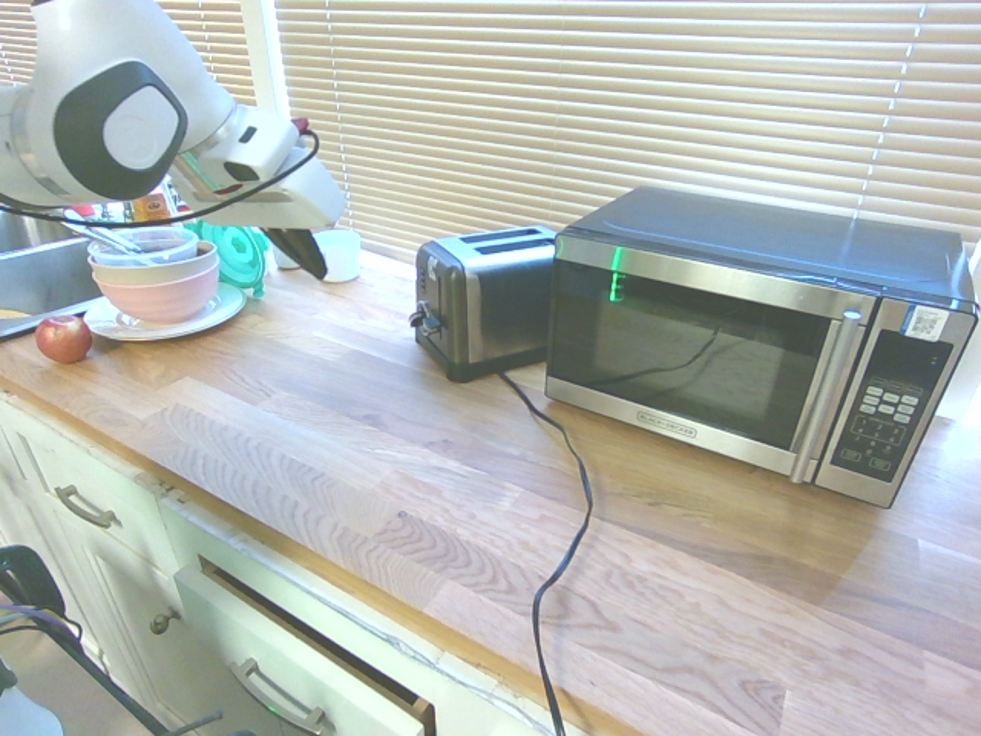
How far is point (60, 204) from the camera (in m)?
0.502
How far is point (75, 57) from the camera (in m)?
0.442
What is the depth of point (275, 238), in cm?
68.2
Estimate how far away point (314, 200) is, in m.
0.579
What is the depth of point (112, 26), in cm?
45.6
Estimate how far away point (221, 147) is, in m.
0.545
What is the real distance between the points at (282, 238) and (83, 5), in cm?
27.1
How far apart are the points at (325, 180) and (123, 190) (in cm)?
17.8
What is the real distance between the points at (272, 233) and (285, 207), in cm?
8.1
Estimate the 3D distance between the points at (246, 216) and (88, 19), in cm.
22.6
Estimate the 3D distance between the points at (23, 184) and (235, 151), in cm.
16.1
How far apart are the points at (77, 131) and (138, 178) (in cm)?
4.9
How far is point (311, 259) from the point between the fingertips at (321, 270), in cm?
3.4
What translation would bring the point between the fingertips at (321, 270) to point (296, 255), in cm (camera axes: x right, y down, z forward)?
-1.8, -1.2, -3.7
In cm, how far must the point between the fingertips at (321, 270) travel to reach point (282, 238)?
7.1
